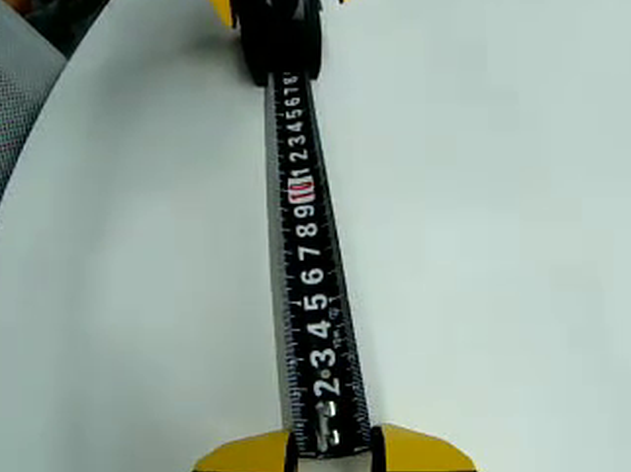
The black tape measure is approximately 2.4 centimeters in width.
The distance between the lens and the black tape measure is 11.7 centimeters.
